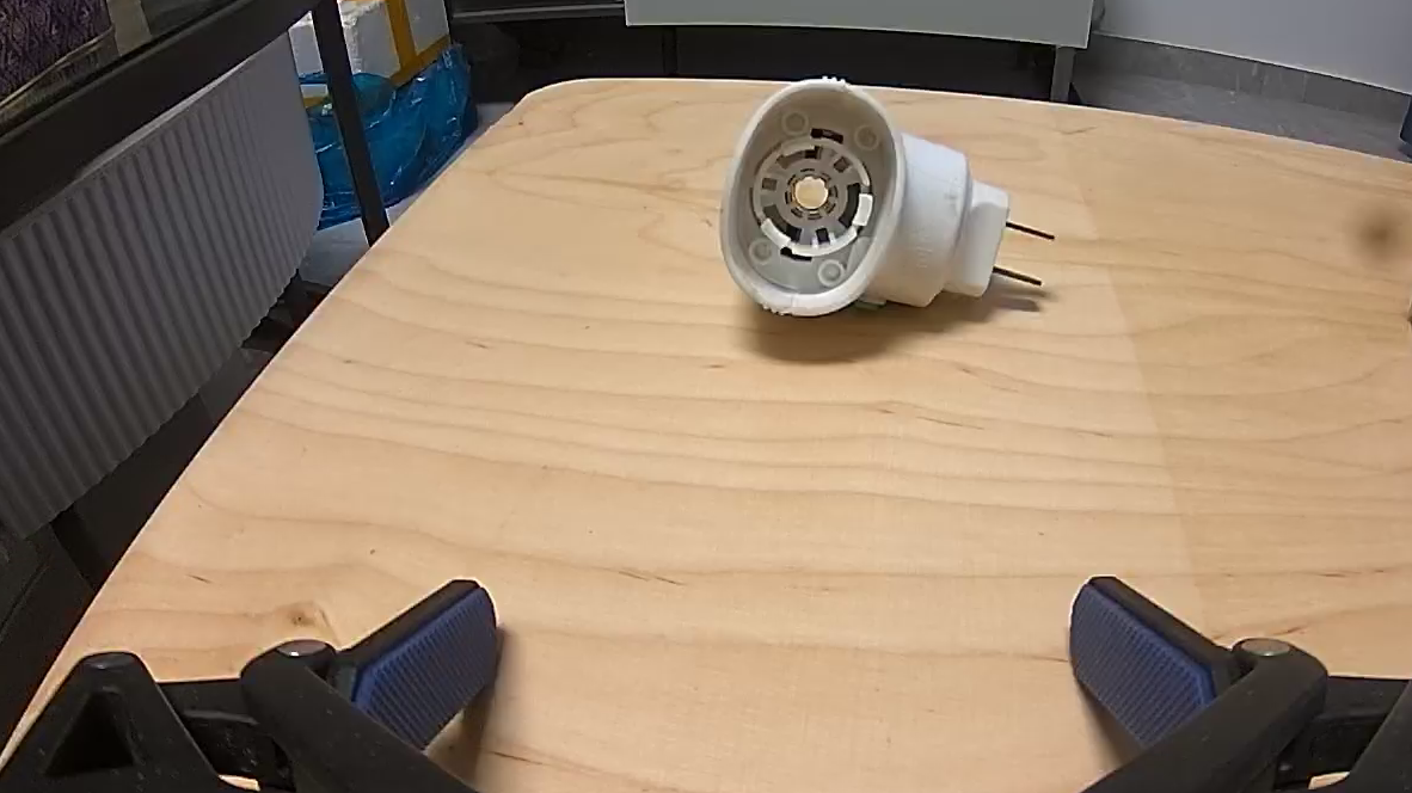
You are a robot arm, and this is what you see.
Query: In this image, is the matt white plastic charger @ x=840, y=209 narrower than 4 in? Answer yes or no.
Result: Yes
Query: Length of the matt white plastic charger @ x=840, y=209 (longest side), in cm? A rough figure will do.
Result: 7 cm end to end.
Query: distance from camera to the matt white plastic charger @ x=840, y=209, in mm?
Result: Somewhere near 207 mm.
